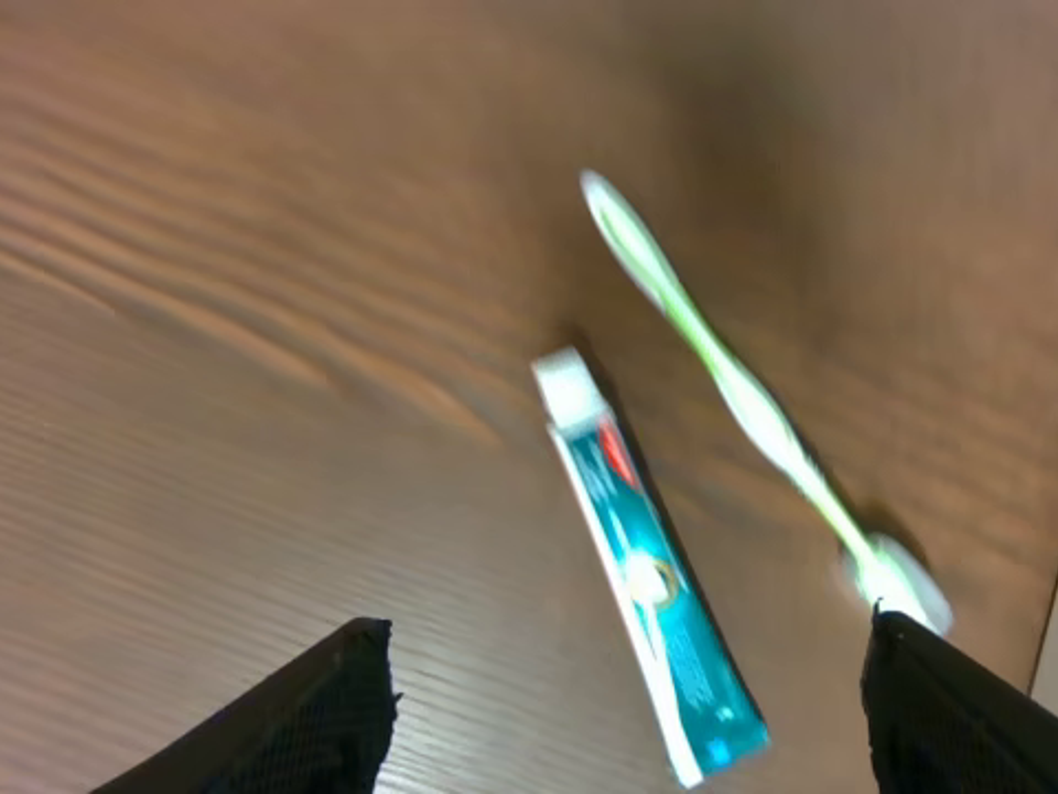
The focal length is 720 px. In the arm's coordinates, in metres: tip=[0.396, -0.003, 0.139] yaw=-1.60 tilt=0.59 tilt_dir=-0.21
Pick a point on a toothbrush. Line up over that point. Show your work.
Toothbrush: pixel (895, 585)
Going straight down, the gripper lands at: (555, 548)
Error right in the image ≈ 0.112 m
Error up in the image ≈ -0.011 m
Image right, in the arm's axes = (cos(yaw), sin(yaw)) = (cos(-1.60), sin(-1.60)) = (-0.029, -1.000)
Image up, in the arm's axes = (-sin(yaw), cos(yaw)) = (1.000, -0.029)
Move = error right × image right + error up × image up = 0.112 × (-0.029, -1.000) + (-0.011) × (1.000, -0.029) = (-0.014, -0.112) m
Target = tip + move = (0.396, -0.003) + (-0.014, -0.112) = (0.382, -0.115) m
Distance to move = √((-0.014)² + (-0.112)²) = 0.113 m
Lined up before the move (within 0.02 m)? 0.113 ≥ 0.02, so no
